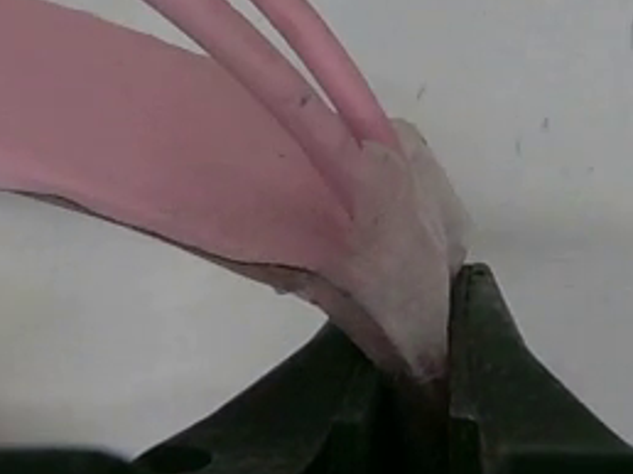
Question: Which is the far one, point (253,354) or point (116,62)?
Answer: Point (253,354).

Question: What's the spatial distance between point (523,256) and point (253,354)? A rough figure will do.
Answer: Approx. 10 centimetres.

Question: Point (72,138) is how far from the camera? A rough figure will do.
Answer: Approx. 10 centimetres.

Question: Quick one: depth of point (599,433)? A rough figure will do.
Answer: Approx. 8 centimetres.

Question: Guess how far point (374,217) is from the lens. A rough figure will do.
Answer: Approx. 11 centimetres.

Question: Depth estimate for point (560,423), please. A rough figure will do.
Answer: Approx. 8 centimetres.

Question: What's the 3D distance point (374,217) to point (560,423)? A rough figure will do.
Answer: Approx. 4 centimetres.

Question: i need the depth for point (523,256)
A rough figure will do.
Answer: Approx. 33 centimetres.

